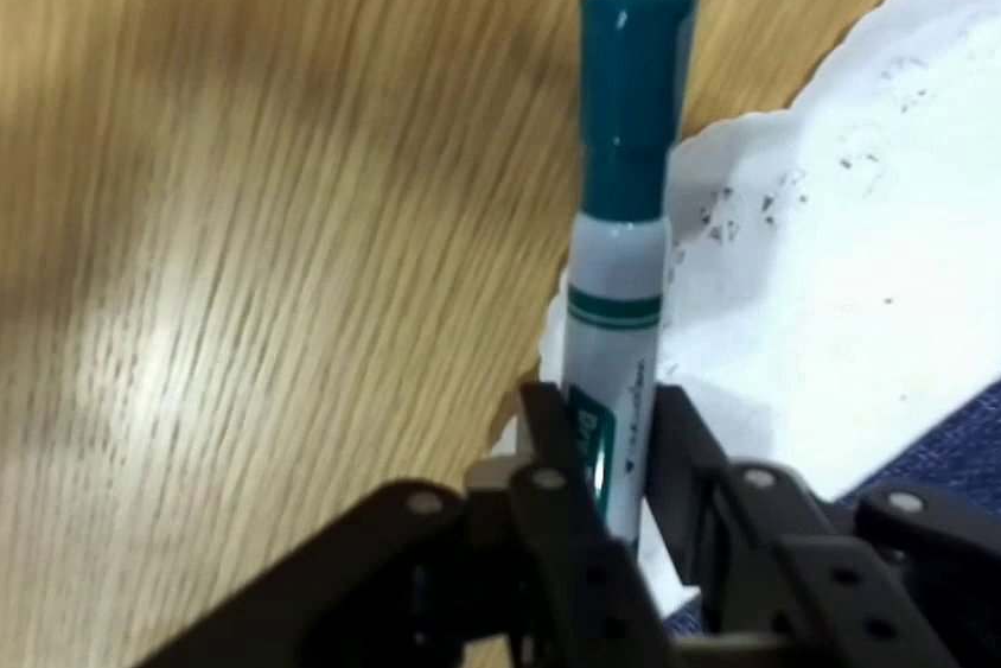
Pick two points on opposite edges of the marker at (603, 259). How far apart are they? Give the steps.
True span ≈ 1.6 cm
Edges: (569, 256), (666, 267)
Span in pixels = √((666 − 569)² + (267 − 256)²) = 98 px
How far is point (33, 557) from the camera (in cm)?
23.5
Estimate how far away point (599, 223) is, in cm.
14.4
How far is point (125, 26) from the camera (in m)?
0.172
